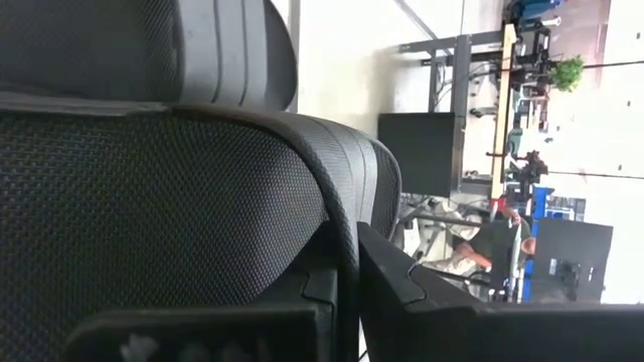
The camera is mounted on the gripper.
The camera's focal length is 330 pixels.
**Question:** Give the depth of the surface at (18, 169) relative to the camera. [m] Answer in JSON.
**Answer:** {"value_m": 0.088}

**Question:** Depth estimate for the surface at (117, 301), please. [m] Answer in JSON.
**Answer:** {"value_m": 0.106}

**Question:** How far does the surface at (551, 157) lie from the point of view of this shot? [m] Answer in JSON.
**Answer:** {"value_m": 4.041}

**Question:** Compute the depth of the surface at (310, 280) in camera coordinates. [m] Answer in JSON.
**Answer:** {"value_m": 0.066}

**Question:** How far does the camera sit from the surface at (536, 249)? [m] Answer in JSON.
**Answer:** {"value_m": 2.469}

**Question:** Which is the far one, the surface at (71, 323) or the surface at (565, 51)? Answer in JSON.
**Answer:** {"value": "surface at (565, 51)"}

